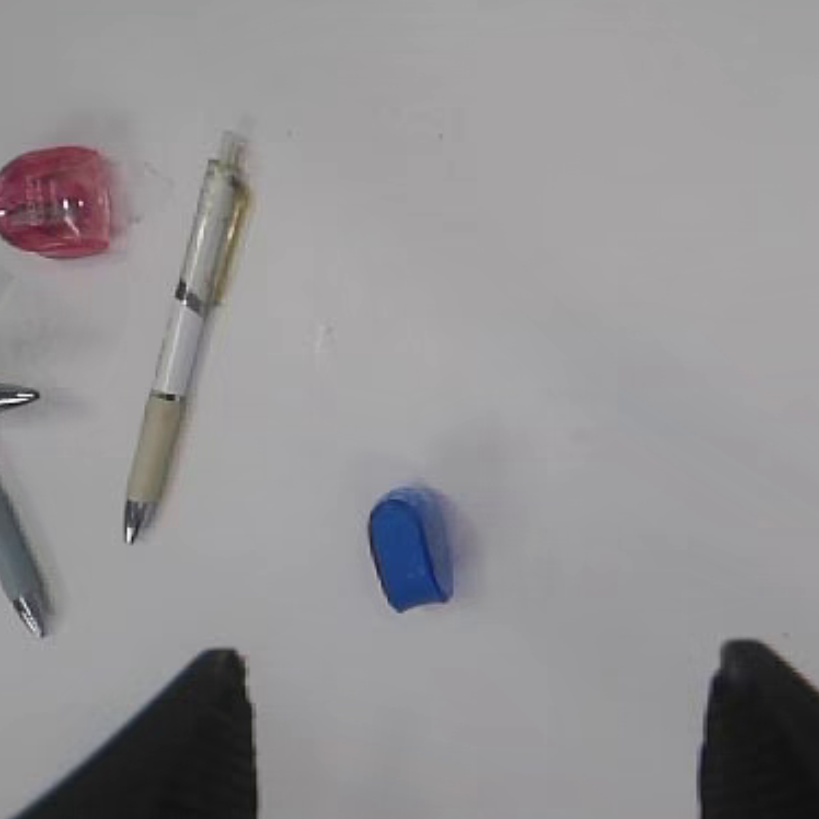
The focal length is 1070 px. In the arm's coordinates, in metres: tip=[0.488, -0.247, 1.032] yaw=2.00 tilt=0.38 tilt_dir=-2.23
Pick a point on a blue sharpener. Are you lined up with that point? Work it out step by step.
Blue sharpener: pixel (406, 535)
Where the gripper would land: (588, 457)
Error right in the image ≈ -0.055 m
Error up in the image ≈ -0.022 m
Image right, in the arm's axes = (cos(yaw), sin(yaw)) = (cos(2.00), sin(2.00)) = (-0.416, 0.909)
Image up, in the arm's axes = (-sin(yaw), cos(yaw)) = (-0.909, -0.416)
Move = error right × image right + error up × image up = -0.055 × (-0.416, 0.909) + (-0.022) × (-0.909, -0.416) = (0.043, -0.041) m
Goal = tip + move = (0.488, -0.247) + (0.043, -0.041) = (0.531, -0.288) m
Length of the move = √(0.043² + (-0.041)²) = 0.059 m
Lined up (within 0.02 m)? 0.059 ≥ 0.02, so no
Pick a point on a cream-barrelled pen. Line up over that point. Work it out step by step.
Cream-barrelled pen: pixel (222, 206)
Where the gripper would land: (588, 457)
Error right in the image ≈ -0.128 m
Error up in the image ≈ 0.086 m
Image right, in the arm's axes = (cos(yaw), sin(yaw)) = (cos(2.00), sin(2.00)) = (-0.416, 0.909)
Image up, in the arm's axes = (-sin(yaw), cos(yaw)) = (-0.909, -0.416)
Move = error right × image right + error up × image up = -0.128 × (-0.416, 0.909) + 0.086 × (-0.909, -0.416) = (-0.025, -0.152) m
Goal = tip + move = (0.488, -0.247) + (-0.025, -0.152) = (0.463, -0.399) m
Length of the move = √((-0.025)² + (-0.152)²) = 0.154 m
Lined up already (within 0.02 m)? 0.154 ≥ 0.02, so no
